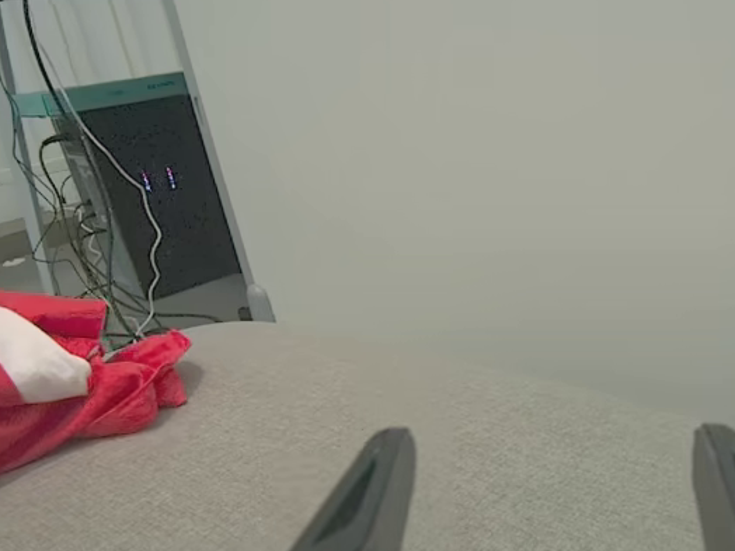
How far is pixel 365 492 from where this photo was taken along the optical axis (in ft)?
0.299

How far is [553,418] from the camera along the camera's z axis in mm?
360

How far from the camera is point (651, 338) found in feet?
2.098

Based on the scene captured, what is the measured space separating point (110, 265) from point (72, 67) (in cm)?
105.1

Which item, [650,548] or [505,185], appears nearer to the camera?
[650,548]

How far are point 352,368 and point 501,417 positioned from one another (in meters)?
0.133

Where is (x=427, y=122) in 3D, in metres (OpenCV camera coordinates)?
(0.066, -0.162, 0.775)

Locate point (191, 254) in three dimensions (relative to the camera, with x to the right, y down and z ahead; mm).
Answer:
(-393, -41, 1767)

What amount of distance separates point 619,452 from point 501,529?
8.2 cm

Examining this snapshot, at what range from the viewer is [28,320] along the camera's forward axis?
435 mm

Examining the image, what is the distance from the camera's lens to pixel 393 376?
44.7 centimetres

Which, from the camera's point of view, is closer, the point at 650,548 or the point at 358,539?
the point at 358,539

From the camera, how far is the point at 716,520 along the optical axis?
0.264 ft

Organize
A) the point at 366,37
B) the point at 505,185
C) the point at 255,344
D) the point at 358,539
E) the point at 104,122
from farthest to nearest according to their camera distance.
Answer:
the point at 104,122 → the point at 366,37 → the point at 505,185 → the point at 255,344 → the point at 358,539

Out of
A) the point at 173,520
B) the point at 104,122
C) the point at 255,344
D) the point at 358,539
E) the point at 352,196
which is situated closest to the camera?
the point at 358,539

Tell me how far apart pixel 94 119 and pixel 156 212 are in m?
0.215

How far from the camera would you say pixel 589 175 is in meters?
0.643

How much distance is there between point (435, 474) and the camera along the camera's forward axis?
316mm

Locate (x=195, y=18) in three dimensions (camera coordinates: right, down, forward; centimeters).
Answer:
(-20.8, -32.2, 101.4)

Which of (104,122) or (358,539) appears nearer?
(358,539)

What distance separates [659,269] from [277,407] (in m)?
0.381

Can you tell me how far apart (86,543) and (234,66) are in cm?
76.5

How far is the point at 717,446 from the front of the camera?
0.286 feet
